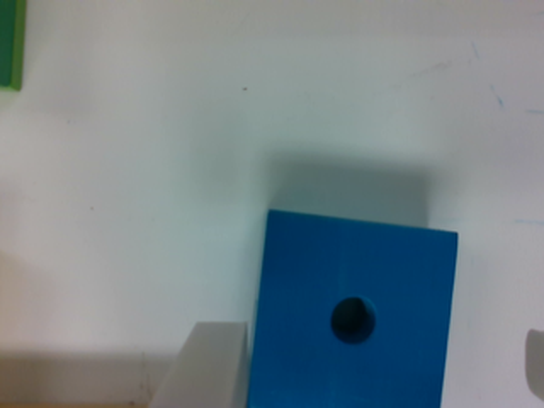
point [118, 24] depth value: 206 mm.
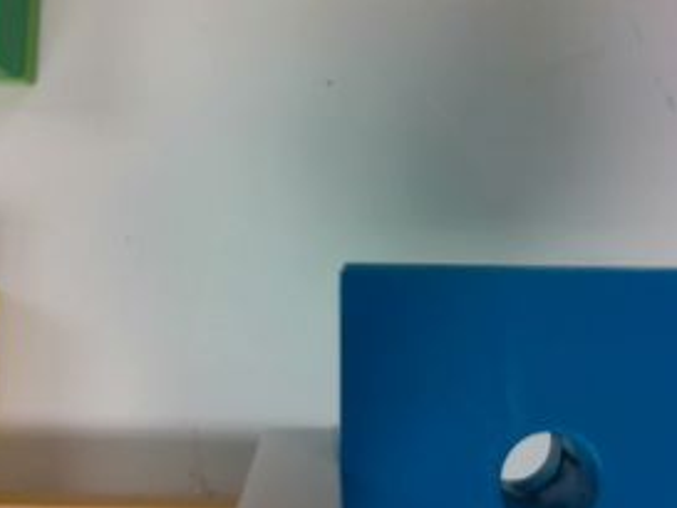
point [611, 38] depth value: 233 mm.
